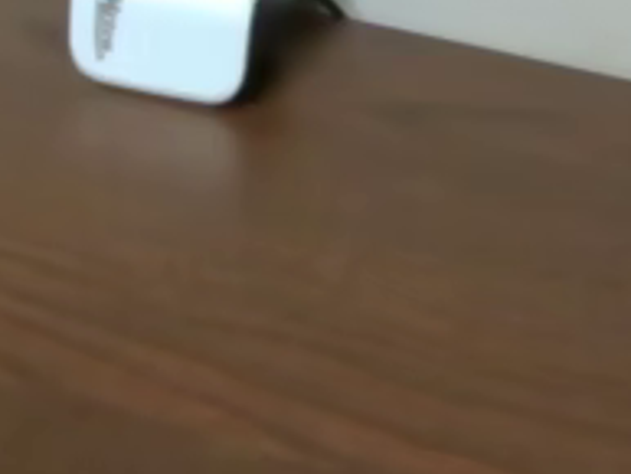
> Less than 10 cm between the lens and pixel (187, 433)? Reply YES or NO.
NO
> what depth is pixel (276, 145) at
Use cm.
Depth: 50.5 cm.
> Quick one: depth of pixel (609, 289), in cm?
Roughly 42.6 cm.
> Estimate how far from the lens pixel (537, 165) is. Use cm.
50.6 cm or so.
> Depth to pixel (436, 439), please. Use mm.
Close to 348 mm.
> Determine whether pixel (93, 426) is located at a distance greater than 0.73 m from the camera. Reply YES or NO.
NO
